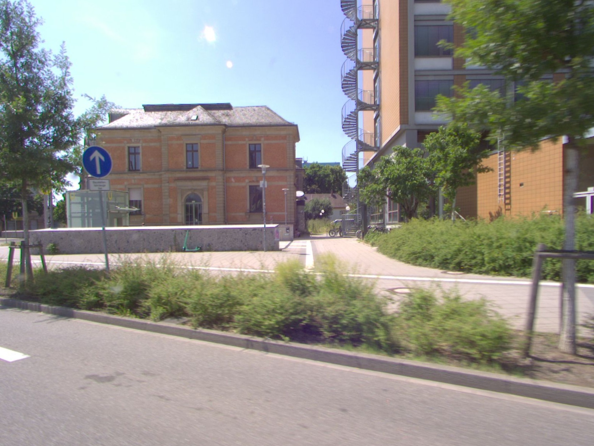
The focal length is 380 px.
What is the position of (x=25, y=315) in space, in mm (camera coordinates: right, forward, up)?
(-5070, 7156, -1667)

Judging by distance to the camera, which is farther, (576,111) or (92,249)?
(92,249)

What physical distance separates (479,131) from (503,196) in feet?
61.2

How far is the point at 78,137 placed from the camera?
33.7 feet

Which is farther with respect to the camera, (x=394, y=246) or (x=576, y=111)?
(x=394, y=246)

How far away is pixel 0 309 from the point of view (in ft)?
25.5

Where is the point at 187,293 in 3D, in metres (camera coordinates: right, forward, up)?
(-1.81, 6.24, -1.11)

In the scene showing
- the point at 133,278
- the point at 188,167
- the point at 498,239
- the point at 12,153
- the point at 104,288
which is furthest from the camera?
the point at 188,167

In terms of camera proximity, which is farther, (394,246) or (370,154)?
(370,154)

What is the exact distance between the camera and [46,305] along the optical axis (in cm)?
753

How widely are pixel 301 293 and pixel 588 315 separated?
4.31 meters

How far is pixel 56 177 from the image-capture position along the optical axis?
10387 mm

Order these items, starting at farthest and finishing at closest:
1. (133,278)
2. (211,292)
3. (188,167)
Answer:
(188,167), (133,278), (211,292)

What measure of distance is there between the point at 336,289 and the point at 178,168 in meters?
35.4

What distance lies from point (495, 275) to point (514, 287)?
4.82ft

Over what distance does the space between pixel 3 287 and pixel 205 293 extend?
7.58 meters

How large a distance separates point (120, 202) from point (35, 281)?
78.7 ft

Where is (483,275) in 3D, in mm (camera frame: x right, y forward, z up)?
(4935, 9805, -1323)

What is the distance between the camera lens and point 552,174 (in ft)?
55.9

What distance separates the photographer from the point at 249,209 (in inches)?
1512

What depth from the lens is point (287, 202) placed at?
125ft

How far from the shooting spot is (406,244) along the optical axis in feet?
44.1

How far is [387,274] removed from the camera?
1049 cm
